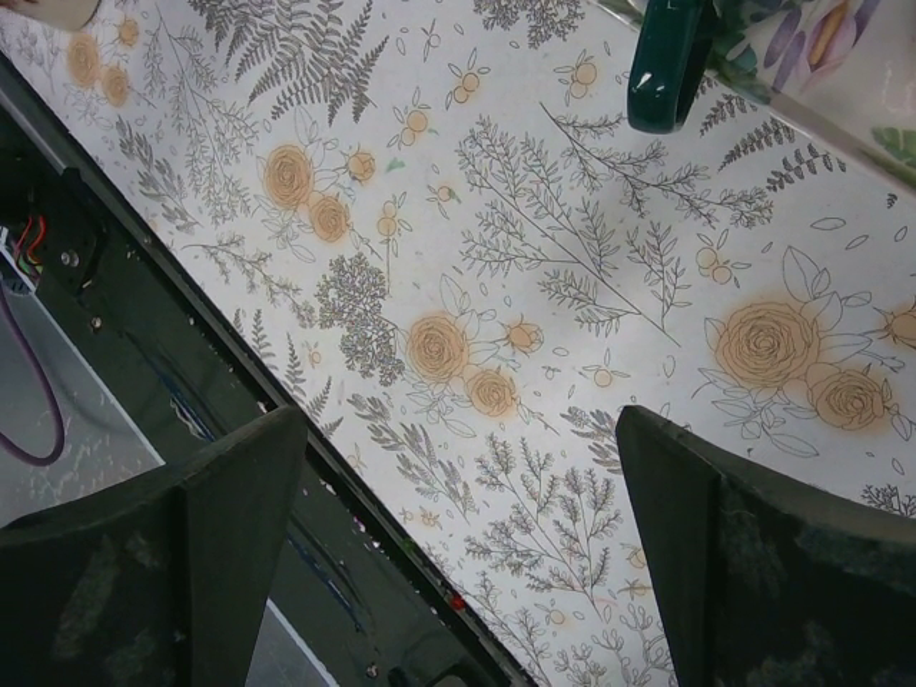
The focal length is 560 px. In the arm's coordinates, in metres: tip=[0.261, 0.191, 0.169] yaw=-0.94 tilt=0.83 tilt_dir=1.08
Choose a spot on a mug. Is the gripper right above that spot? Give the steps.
Mug: at (765, 46)
Spot straight below the gripper: (590, 347)
Offset right in the picture ≈ 0.072 m
Offset up in the picture ≈ 0.132 m
Picture right, in the arm's axes = (cos(yaw), sin(yaw)) = (cos(-0.94), sin(-0.94)) = (0.590, -0.808)
Picture up, in the arm's axes = (-sin(yaw), cos(yaw)) = (0.808, 0.590)
Move = offset right × picture right + offset up × picture up = 0.072 × (0.590, -0.808) + 0.132 × (0.808, 0.590) = (0.149, 0.020) m
Target = tip + move = (0.261, 0.191) + (0.149, 0.020) = (0.410, 0.211) m
Distance to move = √(0.149² + 0.020²) = 0.150 m
Lined up (within 0.02 m)? 0.150 ≥ 0.02, so no
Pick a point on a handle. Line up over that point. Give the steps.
Handle: at (679, 27)
Spot straight below the gripper: (590, 347)
Offset right in the picture ≈ 0.047 m
Offset up in the picture ≈ 0.108 m
Picture right, in the arm's axes = (cos(yaw), sin(yaw)) = (cos(-0.94), sin(-0.94)) = (0.590, -0.808)
Picture up, in the arm's axes = (-sin(yaw), cos(yaw)) = (0.808, 0.590)
Move = offset right × picture right + offset up × picture up = 0.047 × (0.590, -0.808) + 0.108 × (0.808, 0.590) = (0.115, 0.026) m
Target = tip + move = (0.261, 0.191) + (0.115, 0.026) = (0.376, 0.217) m
Distance to move = √(0.115² + 0.026²) = 0.118 m
Already lined up (within 0.02 m)? 0.118 ≥ 0.02, so no
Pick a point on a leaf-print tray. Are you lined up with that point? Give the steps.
Leaf-print tray: at (832, 63)
Spot straight below the gripper: (590, 347)
Offset right in the picture ≈ 0.096 m
Offset up in the picture ≈ 0.122 m
Picture right, in the arm's axes = (cos(yaw), sin(yaw)) = (cos(-0.94), sin(-0.94)) = (0.590, -0.808)
Picture up, in the arm's axes = (-sin(yaw), cos(yaw)) = (0.808, 0.590)
Move = offset right × picture right + offset up × picture up = 0.096 × (0.590, -0.808) + 0.122 × (0.808, 0.590) = (0.155, -0.006) m
Target = tip + move = (0.261, 0.191) + (0.155, -0.006) = (0.416, 0.185) m
Distance to move = √(0.155² + (-0.006)²) = 0.155 m
Lined up (within 0.02 m)? 0.155 ≥ 0.02, so no
